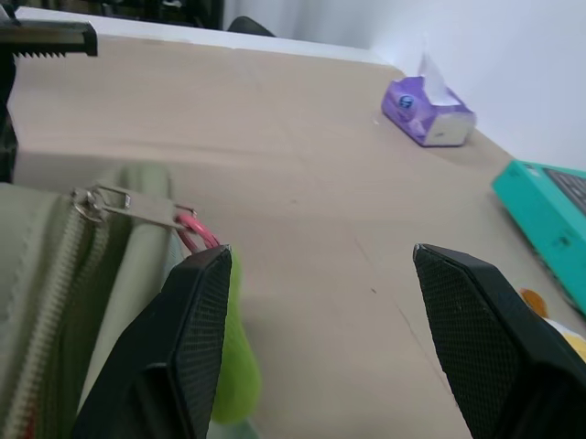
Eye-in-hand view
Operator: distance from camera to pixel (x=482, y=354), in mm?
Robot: 69
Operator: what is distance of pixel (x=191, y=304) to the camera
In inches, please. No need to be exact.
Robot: 3
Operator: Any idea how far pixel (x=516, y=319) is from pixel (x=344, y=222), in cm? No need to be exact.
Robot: 30
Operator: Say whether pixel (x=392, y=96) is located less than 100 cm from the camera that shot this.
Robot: Yes
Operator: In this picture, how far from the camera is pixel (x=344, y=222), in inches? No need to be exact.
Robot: 14
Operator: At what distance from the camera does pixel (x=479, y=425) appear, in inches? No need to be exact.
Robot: 3
